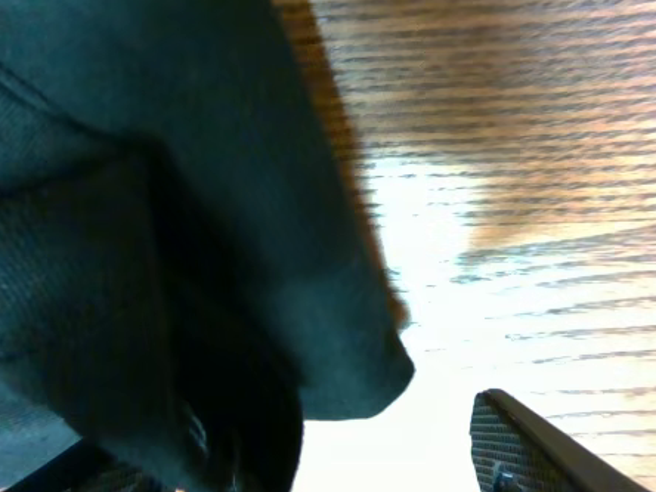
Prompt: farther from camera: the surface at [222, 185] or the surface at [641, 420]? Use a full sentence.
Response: In terms of distance to the camera, between the surface at [222, 185] and the surface at [641, 420] the larger belongs to the surface at [641, 420].

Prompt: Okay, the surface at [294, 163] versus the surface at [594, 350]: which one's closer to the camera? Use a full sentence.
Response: For the surface at [294, 163] versus the surface at [594, 350], closer to the camera is the surface at [294, 163].

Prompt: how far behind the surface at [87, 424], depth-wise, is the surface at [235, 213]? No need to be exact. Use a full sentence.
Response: From the viewpoint, the surface at [235, 213] is farther than the surface at [87, 424] by approximately 1 inch.

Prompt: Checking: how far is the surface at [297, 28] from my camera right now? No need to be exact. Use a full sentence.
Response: The distance from the camera to the surface at [297, 28] is 4 inches.

